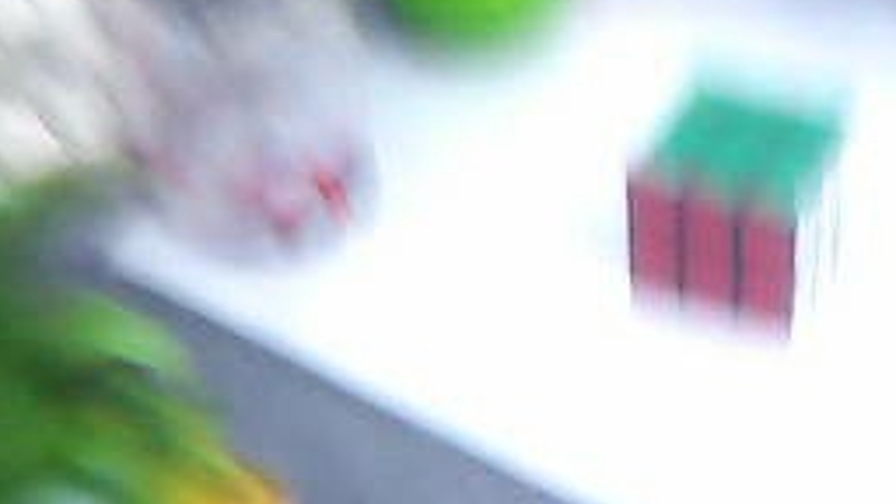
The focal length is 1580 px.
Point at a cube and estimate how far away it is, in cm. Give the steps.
Pixel: (733, 201)
Endpoints: (695, 305), (753, 92)
Span in pixels = √((753 − 695)² + (305 − 92)²) = 221 px
Actual span ≈ 6.9 cm
Distance = focal length × actual span ÷ span in pixels = 1580 × 6.9 ÷ 221 = 49.3 cm
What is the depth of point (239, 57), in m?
0.477
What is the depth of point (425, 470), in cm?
44.0
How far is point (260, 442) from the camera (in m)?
0.446
